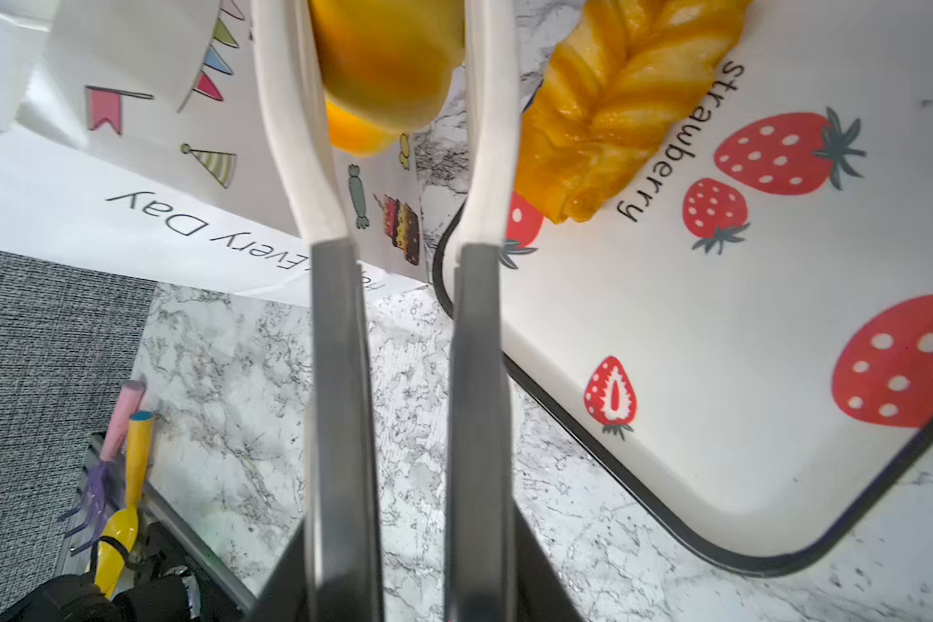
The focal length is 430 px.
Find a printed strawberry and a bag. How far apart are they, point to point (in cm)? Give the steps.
Printed strawberry: at (790, 152), depth ≈ 24.4 cm
Bag: at (121, 175), depth ≈ 17.7 cm
Gap in the image plane ≈ 33.3 cm
Depth gap = 24.4 - 17.7 = 6.7 cm
Total distance = sqrt(gap in the image plane^2 + depth gap^2) = sqrt(33.3^2 + 6.7^2) = 34.0 cm
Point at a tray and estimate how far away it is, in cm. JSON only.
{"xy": [760, 361], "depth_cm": 23.4}
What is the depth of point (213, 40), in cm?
20.0
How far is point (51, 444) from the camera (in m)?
0.604
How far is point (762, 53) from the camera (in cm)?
26.0
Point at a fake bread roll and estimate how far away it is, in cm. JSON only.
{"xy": [631, 69], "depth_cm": 27.1}
